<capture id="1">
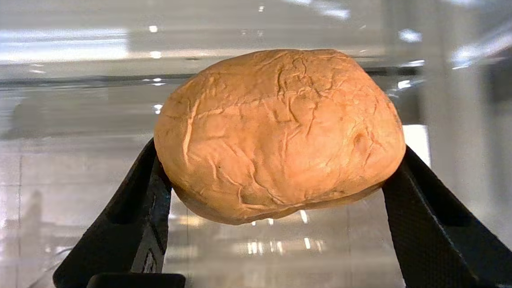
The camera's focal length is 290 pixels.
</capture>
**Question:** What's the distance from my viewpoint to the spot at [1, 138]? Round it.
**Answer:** 0.30 m

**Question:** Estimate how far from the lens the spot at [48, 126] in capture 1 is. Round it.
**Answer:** 0.30 m

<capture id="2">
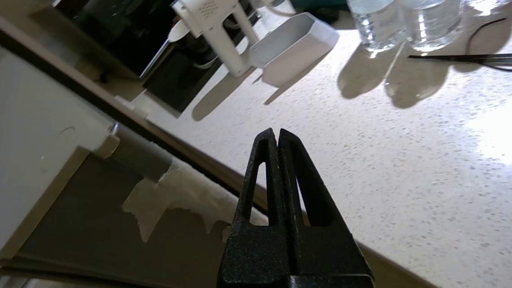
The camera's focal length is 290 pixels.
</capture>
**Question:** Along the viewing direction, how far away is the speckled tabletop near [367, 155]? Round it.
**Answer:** 0.38 m

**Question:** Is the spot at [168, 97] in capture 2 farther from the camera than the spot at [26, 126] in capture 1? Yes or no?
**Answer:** yes

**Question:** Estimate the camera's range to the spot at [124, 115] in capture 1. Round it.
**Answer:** 0.31 m

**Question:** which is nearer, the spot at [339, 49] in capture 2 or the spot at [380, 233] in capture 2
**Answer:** the spot at [380, 233] in capture 2

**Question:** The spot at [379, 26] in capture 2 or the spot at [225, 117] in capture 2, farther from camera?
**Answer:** the spot at [225, 117] in capture 2

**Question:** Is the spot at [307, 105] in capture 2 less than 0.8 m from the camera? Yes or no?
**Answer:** yes

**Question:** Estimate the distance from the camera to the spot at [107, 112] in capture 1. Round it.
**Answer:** 0.31 m

